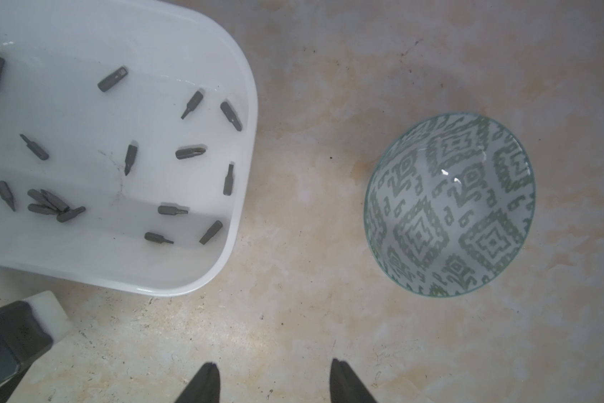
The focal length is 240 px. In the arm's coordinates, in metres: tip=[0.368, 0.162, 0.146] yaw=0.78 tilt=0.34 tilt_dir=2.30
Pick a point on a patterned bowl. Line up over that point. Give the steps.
Patterned bowl: at (451, 189)
Going straight down, the gripper lands at: (275, 264)
Gap right in the image ≈ 0.150 m
Gap up in the image ≈ 0.065 m
Image right, in the arm's axes = (cos(yaw), sin(yaw)) = (cos(0.78), sin(0.78)) = (0.711, 0.703)
Image up, in the arm's axes = (-sin(yaw), cos(yaw)) = (-0.703, 0.711)
Move = gap right * image right + gap up * image up = 0.150 * (0.711, 0.703) + 0.065 * (-0.703, 0.711) = (0.061, 0.152) m
Goal = tip + move = (0.368, 0.162) + (0.061, 0.152) = (0.429, 0.314) m
Distance to move = sqrt(0.061^2 + 0.152^2) = 0.164 m
Lined up already (within 0.02 m)? 0.164 >= 0.02, so no
